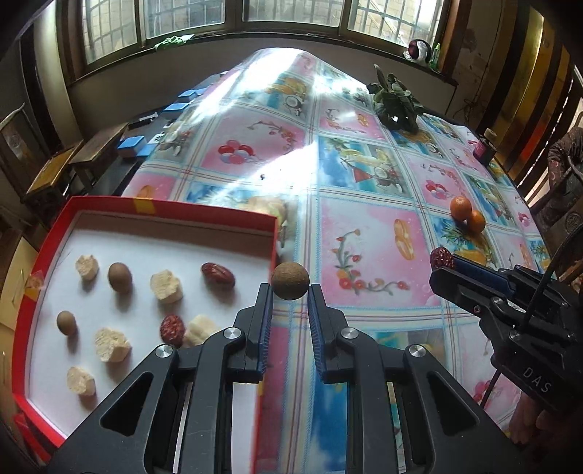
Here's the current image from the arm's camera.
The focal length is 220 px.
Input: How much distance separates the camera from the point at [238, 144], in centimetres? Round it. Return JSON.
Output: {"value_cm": 28}
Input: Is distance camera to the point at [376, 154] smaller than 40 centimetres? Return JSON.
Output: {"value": true}
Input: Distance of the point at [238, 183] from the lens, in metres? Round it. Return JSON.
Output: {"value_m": 0.26}
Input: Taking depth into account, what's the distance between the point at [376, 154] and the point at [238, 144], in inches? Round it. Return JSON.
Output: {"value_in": 8}
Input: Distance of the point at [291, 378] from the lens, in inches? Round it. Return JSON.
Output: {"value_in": 6}
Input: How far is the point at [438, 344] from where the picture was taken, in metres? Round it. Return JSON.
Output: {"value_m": 0.16}
